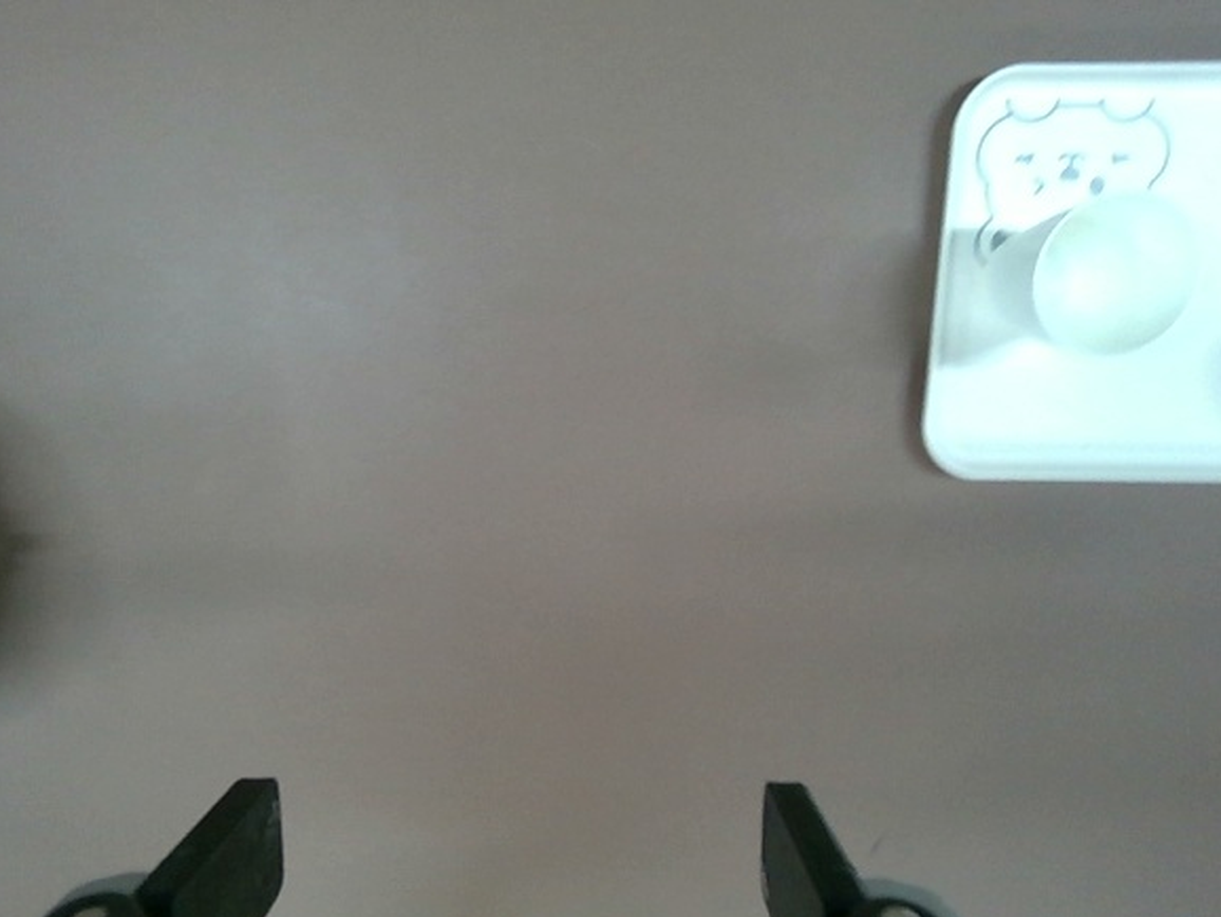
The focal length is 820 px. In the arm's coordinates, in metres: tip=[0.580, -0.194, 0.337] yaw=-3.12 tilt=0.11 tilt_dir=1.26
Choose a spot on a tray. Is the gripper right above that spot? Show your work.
Tray: at (1076, 432)
Going straight down, the gripper lands at: (576, 507)
Offset right in the image ≈ 0.294 m
Offset up in the image ≈ 0.042 m
Image right, in the arm's axes = (cos(yaw), sin(yaw)) = (cos(-3.12), sin(-3.12)) = (-1.000, -0.022)
Image up, in the arm's axes = (-sin(yaw), cos(yaw)) = (0.022, -1.000)
Move = offset right × image right + offset up × image up = 0.294 × (-1.000, -0.022) + 0.042 × (0.022, -1.000) = (-0.293, -0.048) m
New position = tip + move = (0.580, -0.194) + (-0.293, -0.048) = (0.287, -0.242) m
Distance to move = √((-0.293)² + (-0.048)²) = 0.297 m
Lined up (within 0.02 m)? 0.297 ≥ 0.02, so no
